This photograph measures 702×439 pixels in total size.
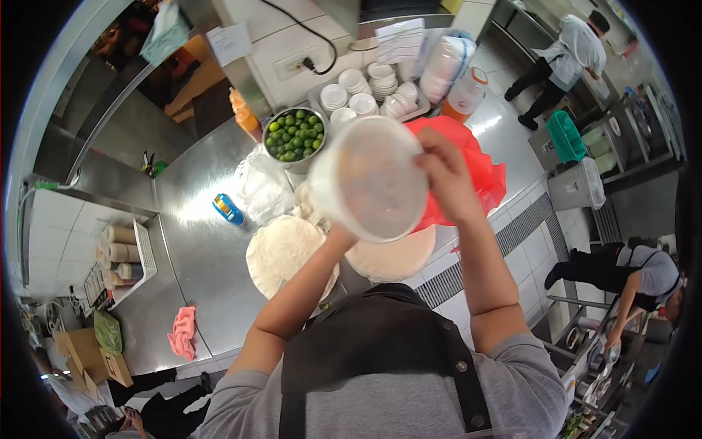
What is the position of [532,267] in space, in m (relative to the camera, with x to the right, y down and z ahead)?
(1.588, 0.417, 1.462)

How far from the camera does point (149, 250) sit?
594 millimetres

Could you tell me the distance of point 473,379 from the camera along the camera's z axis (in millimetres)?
173

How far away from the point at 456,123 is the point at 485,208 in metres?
0.226

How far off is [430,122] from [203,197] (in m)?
0.736

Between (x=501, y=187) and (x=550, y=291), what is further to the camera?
(x=550, y=291)

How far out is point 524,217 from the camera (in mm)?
1566

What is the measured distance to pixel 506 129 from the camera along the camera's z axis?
1888mm

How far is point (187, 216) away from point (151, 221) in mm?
233

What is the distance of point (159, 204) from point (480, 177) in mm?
1075

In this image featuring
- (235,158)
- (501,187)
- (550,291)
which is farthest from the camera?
(550,291)

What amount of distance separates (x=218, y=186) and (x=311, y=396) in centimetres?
69.0

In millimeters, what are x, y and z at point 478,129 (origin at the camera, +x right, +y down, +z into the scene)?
(1528, -1099, 2247)

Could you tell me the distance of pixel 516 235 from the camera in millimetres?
1540

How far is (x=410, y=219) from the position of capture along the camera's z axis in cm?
25.4

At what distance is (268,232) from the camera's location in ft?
2.011

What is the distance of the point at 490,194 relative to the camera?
1.525 feet

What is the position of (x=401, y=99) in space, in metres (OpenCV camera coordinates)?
(0.149, -0.358, 0.585)

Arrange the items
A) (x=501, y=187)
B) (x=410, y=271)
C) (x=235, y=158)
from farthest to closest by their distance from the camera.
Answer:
(x=235, y=158), (x=410, y=271), (x=501, y=187)

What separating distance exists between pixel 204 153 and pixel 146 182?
1.171 ft

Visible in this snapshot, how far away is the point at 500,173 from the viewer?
42.8 cm
